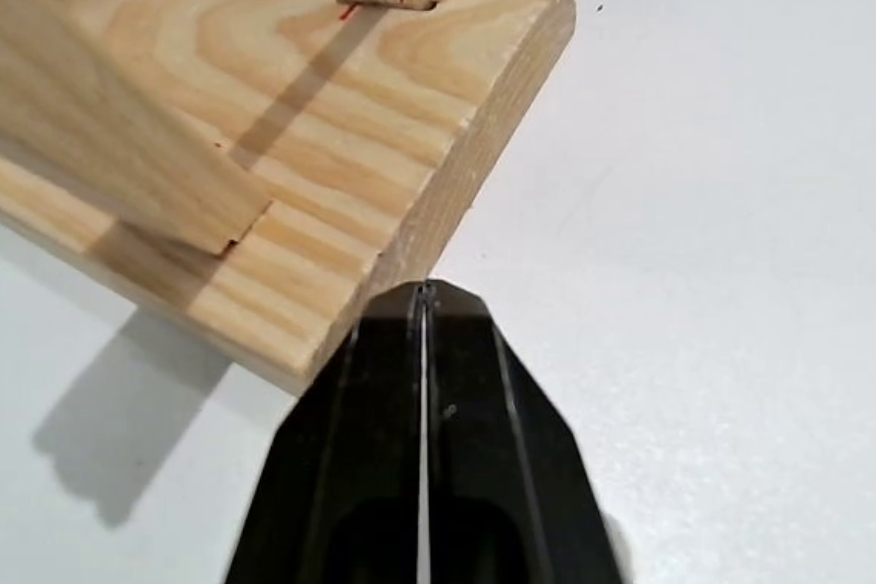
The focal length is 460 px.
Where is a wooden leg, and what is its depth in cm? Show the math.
Pixel: (26, 83)
Edge pixels: (1, 154), (99, 48)
Size in pixels = √((99 - 1)² + (154 - 48)²) = 144 px
Real size ≈ 2.1 cm
Distance from the camera = focal length × real size / size in pixels = 460 × 2.1 / 144 = 6.7 cm
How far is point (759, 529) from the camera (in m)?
0.08
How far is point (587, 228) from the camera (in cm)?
12.0
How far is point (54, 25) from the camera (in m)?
0.06
